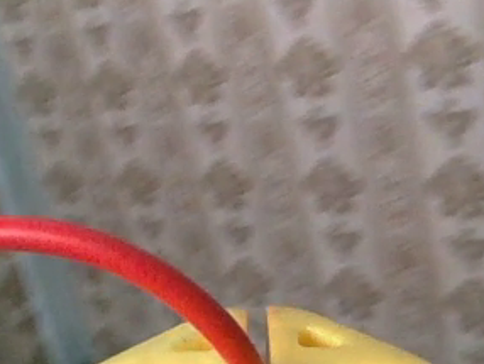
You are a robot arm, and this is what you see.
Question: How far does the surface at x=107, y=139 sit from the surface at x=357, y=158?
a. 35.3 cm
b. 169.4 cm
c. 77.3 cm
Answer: a. 35.3 cm

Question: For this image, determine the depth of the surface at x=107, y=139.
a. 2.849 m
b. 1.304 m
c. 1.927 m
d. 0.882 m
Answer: d. 0.882 m

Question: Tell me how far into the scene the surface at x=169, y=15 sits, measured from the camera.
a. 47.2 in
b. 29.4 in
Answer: b. 29.4 in

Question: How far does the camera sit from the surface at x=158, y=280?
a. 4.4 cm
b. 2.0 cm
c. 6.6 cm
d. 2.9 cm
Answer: c. 6.6 cm

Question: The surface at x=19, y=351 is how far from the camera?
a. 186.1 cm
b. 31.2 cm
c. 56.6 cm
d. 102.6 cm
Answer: d. 102.6 cm

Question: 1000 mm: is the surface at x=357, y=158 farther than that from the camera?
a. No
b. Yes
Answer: a. No

